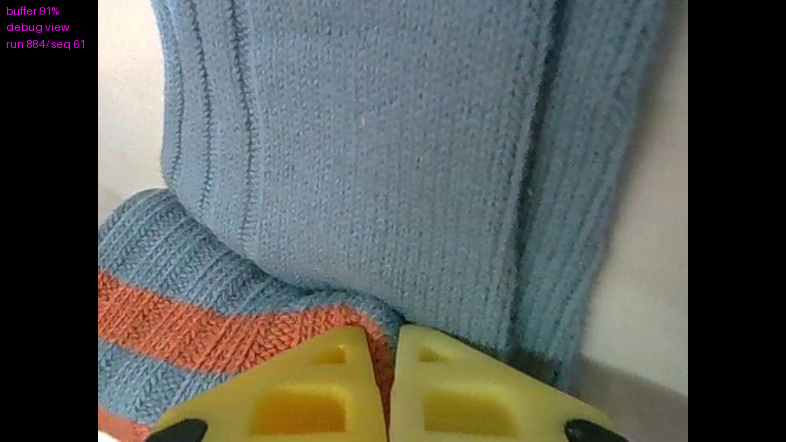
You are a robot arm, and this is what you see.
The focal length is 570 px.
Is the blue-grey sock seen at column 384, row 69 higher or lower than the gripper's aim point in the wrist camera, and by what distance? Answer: 1.9 in up
